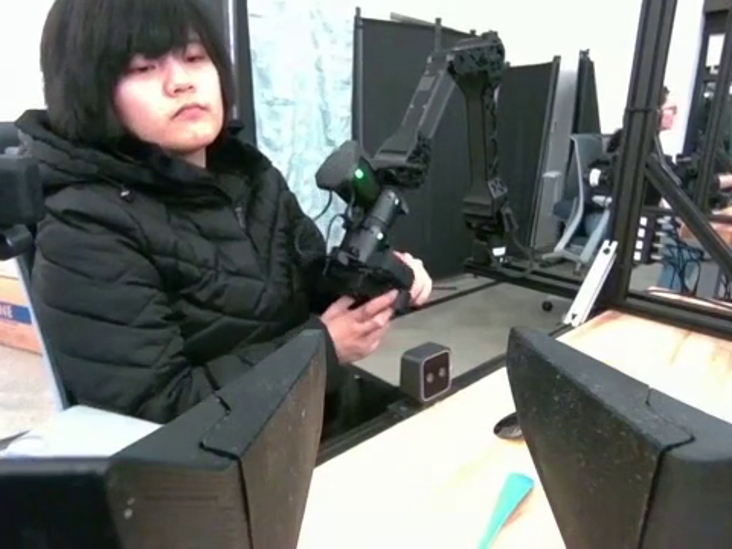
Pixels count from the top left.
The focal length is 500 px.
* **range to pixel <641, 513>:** 6.2 centimeters
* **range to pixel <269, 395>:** 7.5 centimeters
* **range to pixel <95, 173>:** 51.9 centimeters
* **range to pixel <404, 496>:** 37.1 centimeters
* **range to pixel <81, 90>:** 51.2 centimeters
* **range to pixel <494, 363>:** 58.1 centimeters
